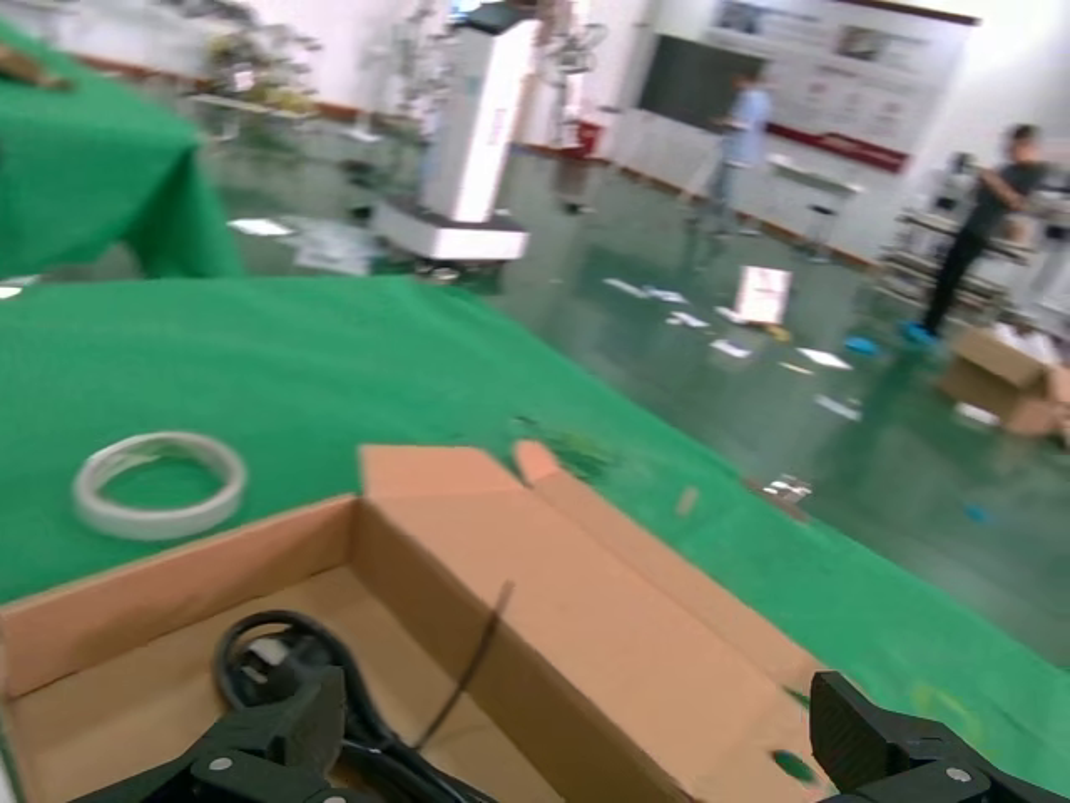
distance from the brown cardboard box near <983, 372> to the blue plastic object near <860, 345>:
74.6 centimeters.
